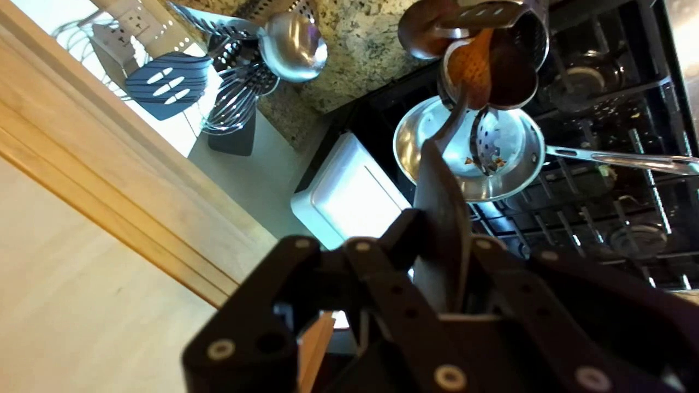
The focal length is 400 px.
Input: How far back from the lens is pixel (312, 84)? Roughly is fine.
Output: approx. 0.82 m
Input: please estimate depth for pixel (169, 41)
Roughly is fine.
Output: approx. 0.66 m
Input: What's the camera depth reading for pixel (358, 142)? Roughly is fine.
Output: approx. 0.74 m
